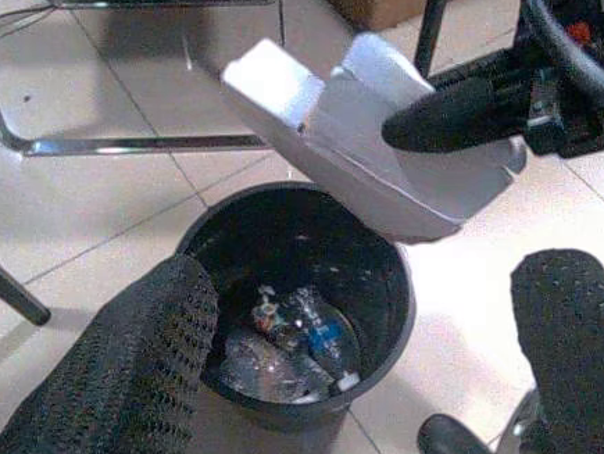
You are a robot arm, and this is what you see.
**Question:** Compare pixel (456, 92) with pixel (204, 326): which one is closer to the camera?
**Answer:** pixel (204, 326)

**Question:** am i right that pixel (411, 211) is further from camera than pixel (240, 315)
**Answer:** no

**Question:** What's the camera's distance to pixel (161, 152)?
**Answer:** 92.7 centimeters

